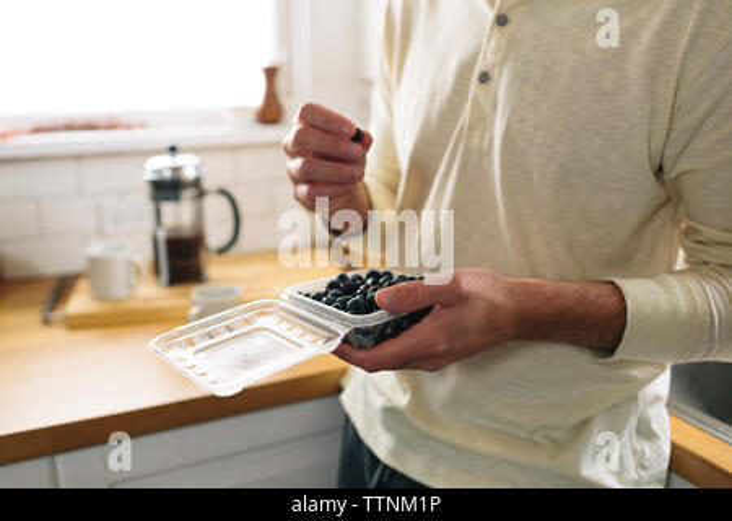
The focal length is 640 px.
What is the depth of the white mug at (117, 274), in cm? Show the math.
Opposite edges: (113, 240), (113, 300)
True size ≈ 11.4 cm
Size in pixels = 300 - 240 = 60 px
Depth = focal length · true size / size in pixels = 640 · 11.4 / 60 = 121.6 cm
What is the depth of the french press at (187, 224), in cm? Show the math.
Opposite edges: (175, 145), (191, 283)
True size ≈ 28.0 cm
Size in pixels = √((191 - 175)² + (283 - 145)²) = 139 px
Depth = focal length · true size / size in pixels = 640 · 28.0 / 139 = 128.9 cm
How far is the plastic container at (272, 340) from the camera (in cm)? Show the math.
Opposite edges: (168, 365), (423, 277)
True size ≈ 21.7 cm
Size in pixels = √((423 - 168)² + (365 - 277)²) = 270 px
Depth = focal length · true size / size in pixels = 640 · 21.7 / 270 = 51.4 cm
